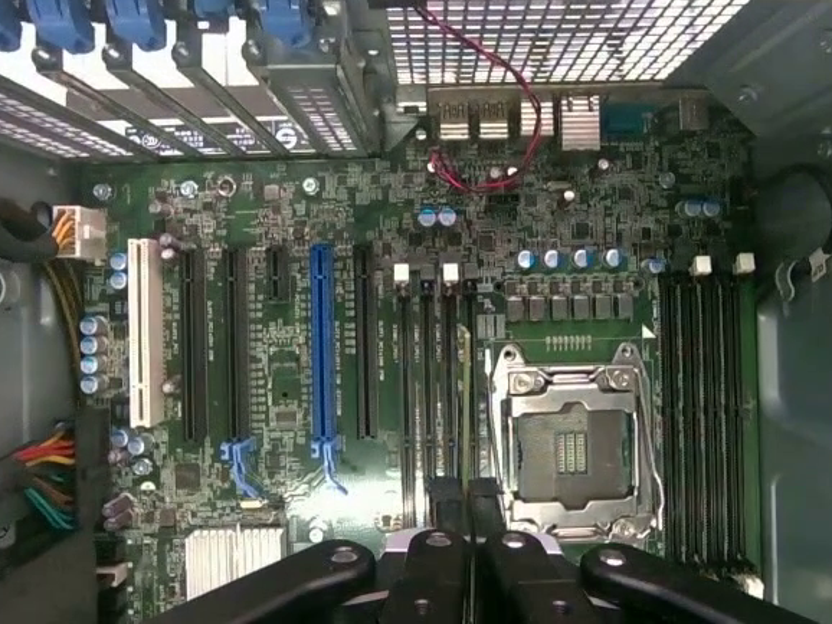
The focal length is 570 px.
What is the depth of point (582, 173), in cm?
27.2
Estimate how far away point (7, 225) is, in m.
0.218
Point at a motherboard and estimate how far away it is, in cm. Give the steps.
Position in the image: (333, 335)
Opposite edges: (85, 392), (746, 330)
Apparent span = √((746 − 85)² + (392 − 330)²) = 664 px
Actual span ≈ 31.1 cm
Depth = focal length × actual span / apparent span = 570 × 31.1 / 664 = 26.7 cm
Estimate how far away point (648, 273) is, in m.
0.269
